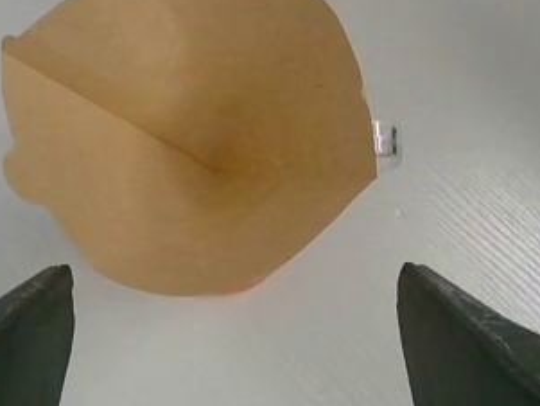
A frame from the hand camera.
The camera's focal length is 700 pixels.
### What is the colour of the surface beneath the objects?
The surface is light grey.

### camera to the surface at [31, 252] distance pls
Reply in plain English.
The distance from the camera to the surface at [31, 252] is 0.428 m.

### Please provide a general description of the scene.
A brown, paper-like item with a visible crease rests above a pale surface, between and beyond two dark gripper fingers. A small, shiny object protrudes from behind its right edge. Faint parallel lines are visible on the surface towards the right side.

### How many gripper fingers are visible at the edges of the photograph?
Two gripper fingers.

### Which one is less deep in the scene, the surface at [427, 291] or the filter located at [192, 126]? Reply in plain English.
Comparing the surface at [427, 291] with the filter located at [192, 126], the nearer to the camera is the surface at [427, 291].

